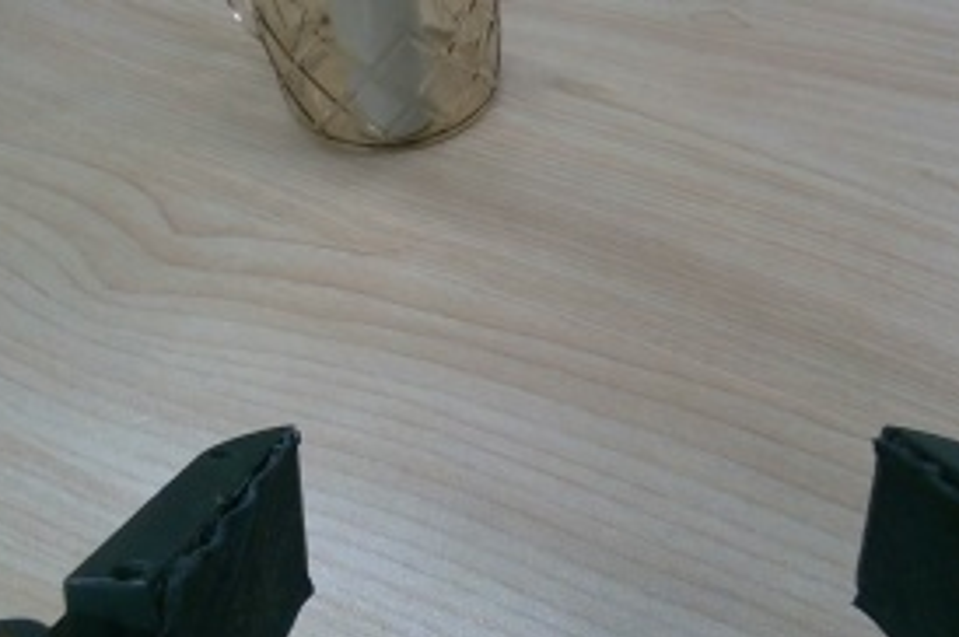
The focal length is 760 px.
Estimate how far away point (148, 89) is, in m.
0.256
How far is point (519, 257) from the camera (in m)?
0.208
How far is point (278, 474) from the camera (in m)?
0.086
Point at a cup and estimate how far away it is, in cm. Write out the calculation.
Position in the image: (386, 61)
Opposite edges: (278, 73), (498, 73)
Span in pixels = 498 − 278 = 220 px
True span ≈ 6.6 cm
Distance from the camera = focal length × true span ÷ span in pixels = 760 × 6.6 ÷ 220 = 22.8 cm
